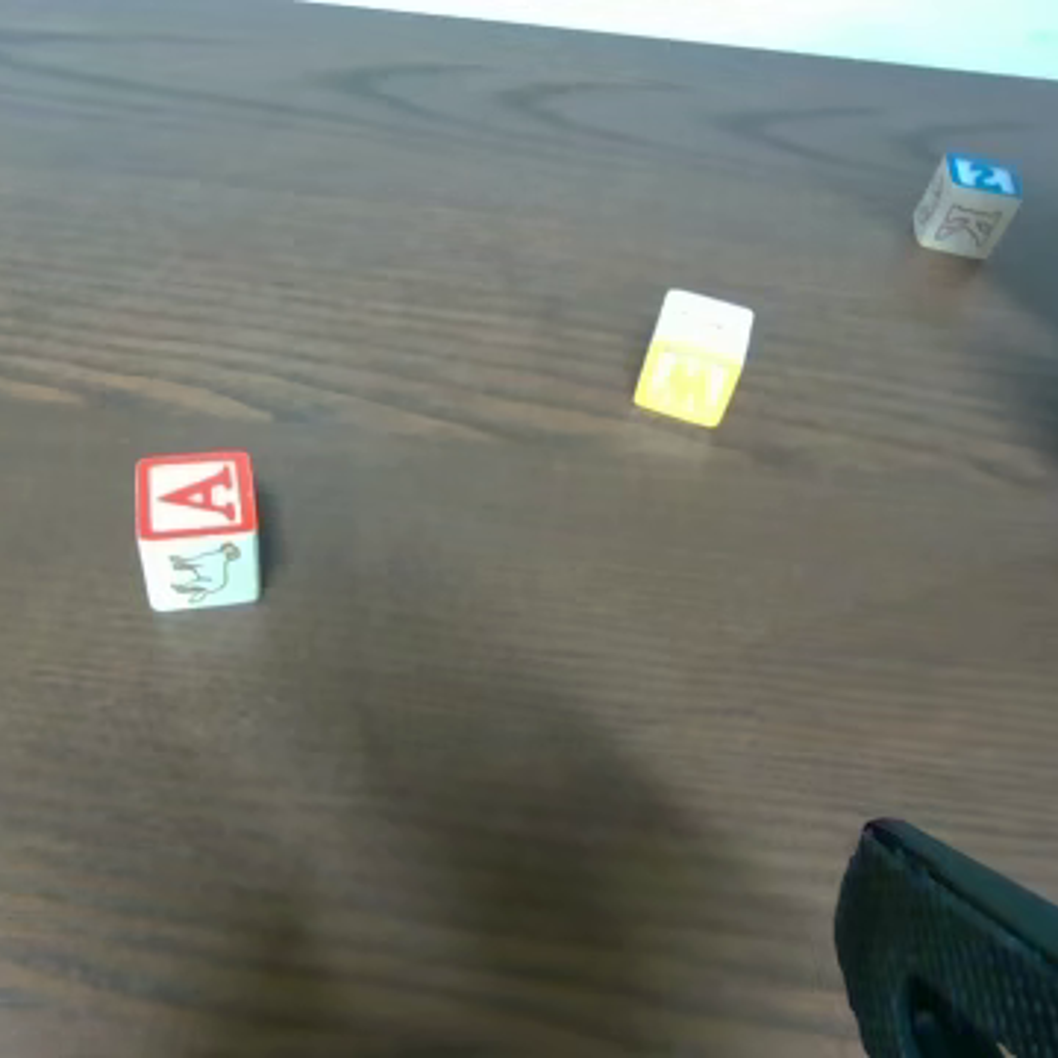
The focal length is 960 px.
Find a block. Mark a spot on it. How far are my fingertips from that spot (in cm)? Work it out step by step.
Where the fingertips would meet: at (385, 868), depth ≈ 9.5 cm
Block: at (195, 489), depth ≈ 25.0 cm
Ahead = object depth − fingertip depth = 25.0 − 9.5 = 15.5 cm
Right of the fingertips ≈ -5.1 cm
Down from the fingertips ≈ -4.5 cm
Straight-line distance = √(ahead² + right² + down²) = √(15.5² + (-5.1)² + (-4.5)²) = 16.9 cm
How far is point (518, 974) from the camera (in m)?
0.21
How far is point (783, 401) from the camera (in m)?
0.34
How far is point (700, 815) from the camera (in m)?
0.23
